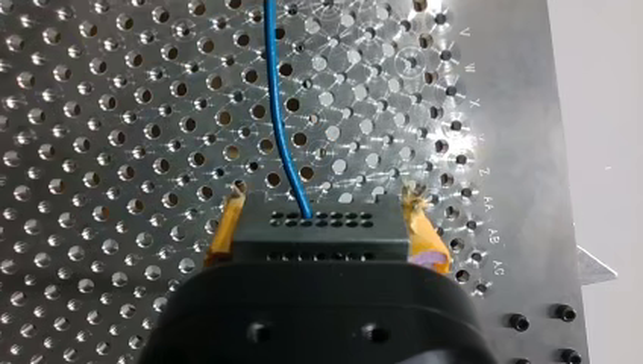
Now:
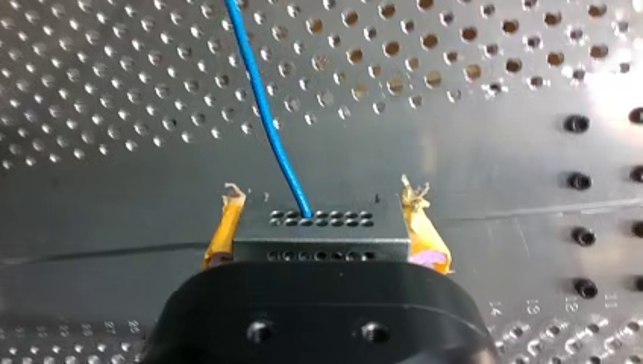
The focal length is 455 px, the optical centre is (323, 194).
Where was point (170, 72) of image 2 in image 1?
out of view
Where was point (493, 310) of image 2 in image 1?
out of view
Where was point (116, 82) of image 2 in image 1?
out of view
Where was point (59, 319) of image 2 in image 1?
out of view
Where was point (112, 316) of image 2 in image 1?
out of view
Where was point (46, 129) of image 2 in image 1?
out of view
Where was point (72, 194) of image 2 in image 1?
out of view
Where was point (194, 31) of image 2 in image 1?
out of view
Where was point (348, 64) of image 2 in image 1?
out of view
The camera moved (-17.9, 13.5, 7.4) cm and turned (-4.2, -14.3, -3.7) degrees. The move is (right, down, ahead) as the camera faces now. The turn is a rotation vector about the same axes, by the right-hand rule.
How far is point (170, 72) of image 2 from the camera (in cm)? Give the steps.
Same point in image 1: out of view, so can't triangulate
Estimated depth ≈ 30.4 cm
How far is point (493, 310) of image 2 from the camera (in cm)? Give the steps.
Same point in image 1: out of view, so can't triangulate
Estimated depth ≈ 28.4 cm
